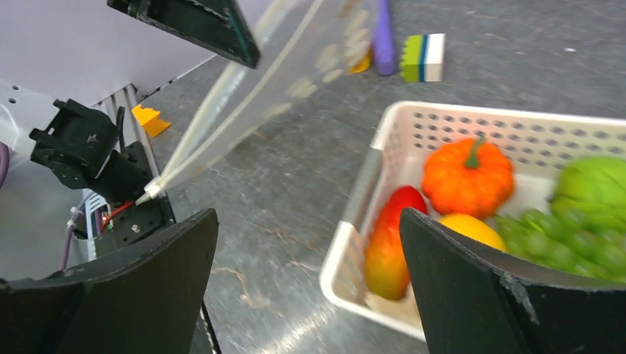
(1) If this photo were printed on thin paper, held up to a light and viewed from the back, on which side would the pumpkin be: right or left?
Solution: left
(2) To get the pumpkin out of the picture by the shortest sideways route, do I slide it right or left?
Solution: right
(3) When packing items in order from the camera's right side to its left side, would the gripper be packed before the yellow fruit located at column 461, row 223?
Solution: no
